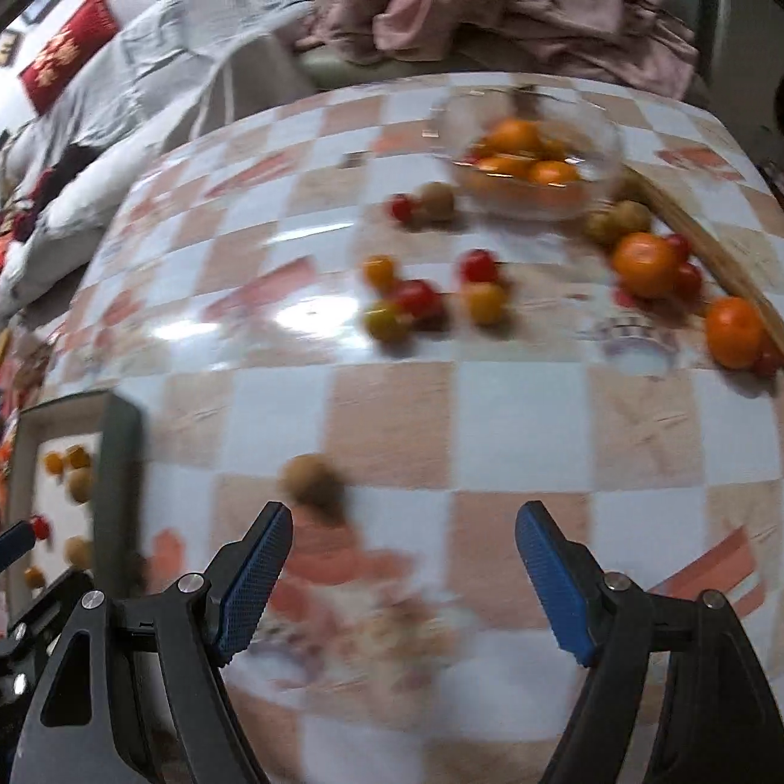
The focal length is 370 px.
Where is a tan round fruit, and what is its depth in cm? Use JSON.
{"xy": [312, 479], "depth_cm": 15.9}
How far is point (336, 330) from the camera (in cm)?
20.3
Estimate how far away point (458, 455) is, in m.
0.169
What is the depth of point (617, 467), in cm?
15.1
